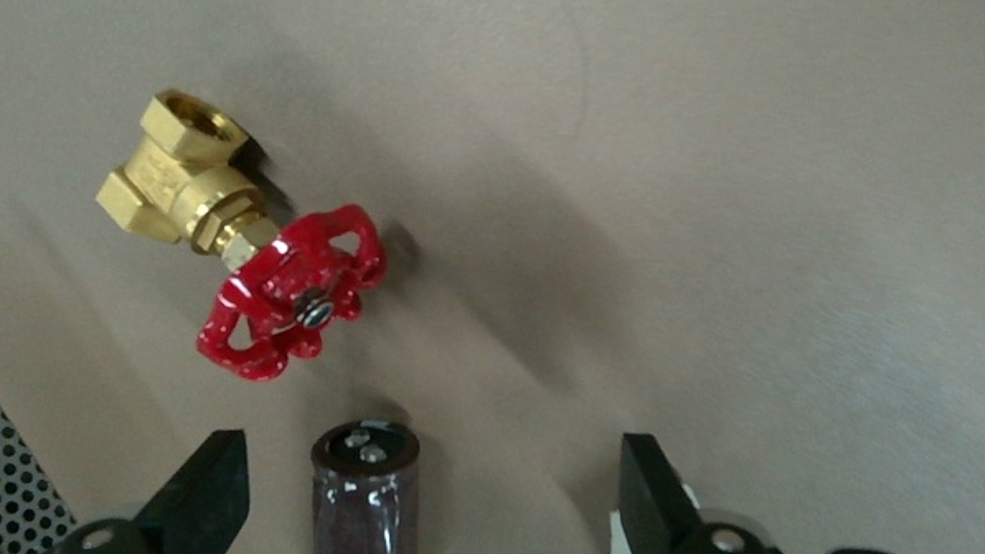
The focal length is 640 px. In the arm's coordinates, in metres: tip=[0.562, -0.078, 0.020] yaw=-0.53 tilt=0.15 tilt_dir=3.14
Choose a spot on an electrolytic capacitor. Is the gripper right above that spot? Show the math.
Electrolytic capacitor: at (363, 459)
Spot straight below the gripper: (450, 421)
Offset right in the image ≈ -0.021 m
Offset up in the image ≈ -0.003 m
Image right, in the arm's axes = (cos(yaw), sin(yaw)) = (cos(-0.53), sin(-0.53)) = (0.863, -0.506)
Image up, in the arm's axes = (-sin(yaw), cos(yaw)) = (0.506, 0.863)
Move = offset right × image right + offset up × image up = -0.021 × (0.863, -0.506) + (-0.003) × (0.506, 0.863) = (-0.020, 0.008) m
New position = tip + move = (0.562, -0.078) + (-0.020, 0.008) = (0.542, -0.070) m
Distance to move = √((-0.020)² + 0.008²) = 0.022 m
Lined up (within 0.02 m)? 0.022 ≥ 0.02, so no
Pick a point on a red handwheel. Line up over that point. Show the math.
Red handwheel: at (301, 284)
Spot straight below the gripper: (450, 421)
Offset right in the image ≈ -0.025 m
Offset up in the image ≈ 0.053 m
Image right, in the arm's axes = (cos(yaw), sin(yaw)) = (cos(-0.53), sin(-0.53)) = (0.863, -0.506)
Image up, in the arm's axes = (-sin(yaw), cos(yaw)) = (0.506, 0.863)
Move = offset right × image right + offset up × image up = -0.025 × (0.863, -0.506) + 0.053 × (0.506, 0.863) = (0.005, 0.058) m
New position = tip + move = (0.562, -0.078) + (0.005, 0.058) = (0.567, -0.020) m
Distance to move = √(0.005² + 0.058²) = 0.058 m
Lined up before the move (within 0.02 m)? 0.058 ≥ 0.02, so no
